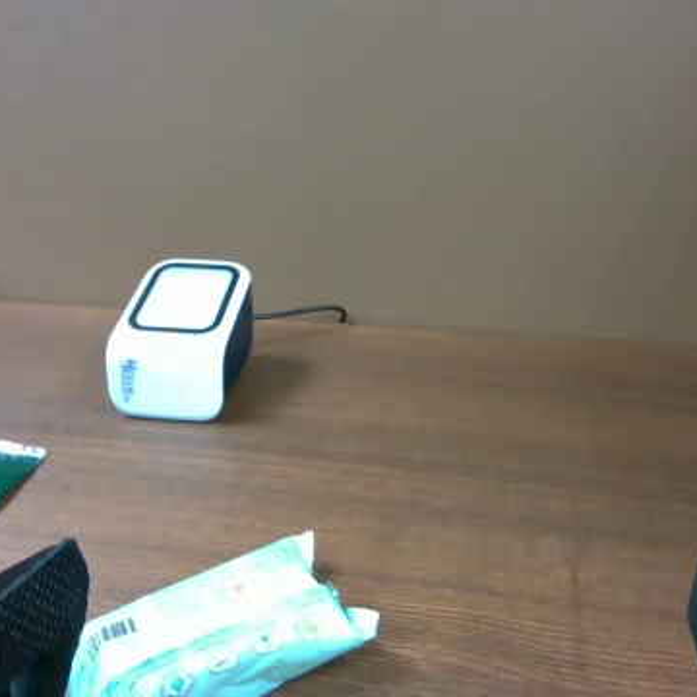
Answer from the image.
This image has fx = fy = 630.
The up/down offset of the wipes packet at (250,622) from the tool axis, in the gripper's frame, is 146 mm down.
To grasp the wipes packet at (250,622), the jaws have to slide left.
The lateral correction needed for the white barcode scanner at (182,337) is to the left.
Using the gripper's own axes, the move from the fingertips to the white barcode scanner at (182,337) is 151 mm left, 111 mm down and 342 mm forward.
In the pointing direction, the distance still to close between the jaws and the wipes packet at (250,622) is 121 mm.
